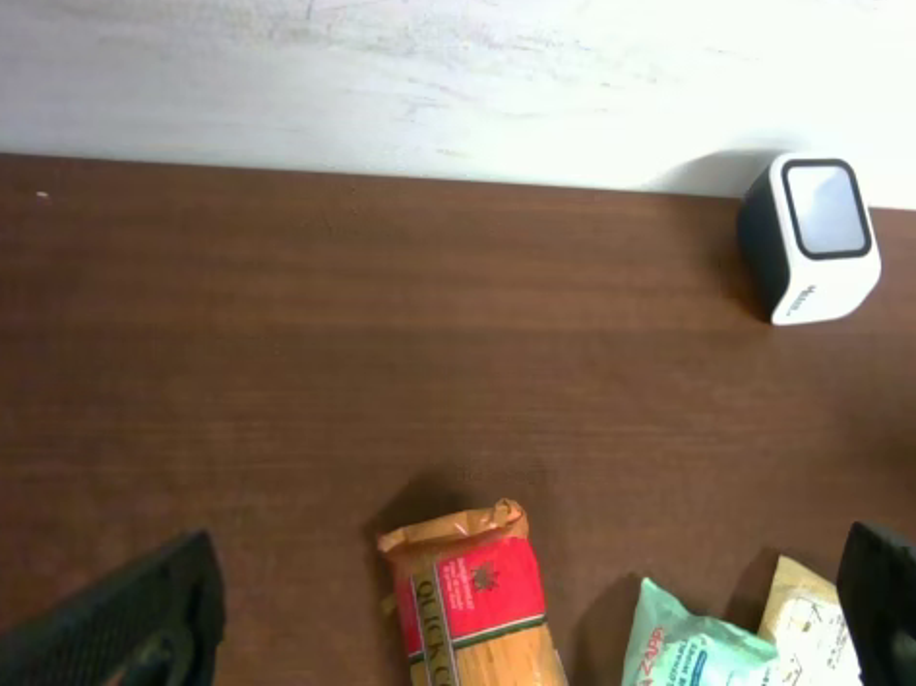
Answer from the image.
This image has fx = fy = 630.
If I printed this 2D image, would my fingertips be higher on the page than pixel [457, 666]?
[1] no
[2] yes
2
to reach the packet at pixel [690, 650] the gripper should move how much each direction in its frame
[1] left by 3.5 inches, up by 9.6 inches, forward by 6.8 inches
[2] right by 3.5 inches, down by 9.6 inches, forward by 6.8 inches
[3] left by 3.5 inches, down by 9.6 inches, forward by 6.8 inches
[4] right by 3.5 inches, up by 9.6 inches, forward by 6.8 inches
2
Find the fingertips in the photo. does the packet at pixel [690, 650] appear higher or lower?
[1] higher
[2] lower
2
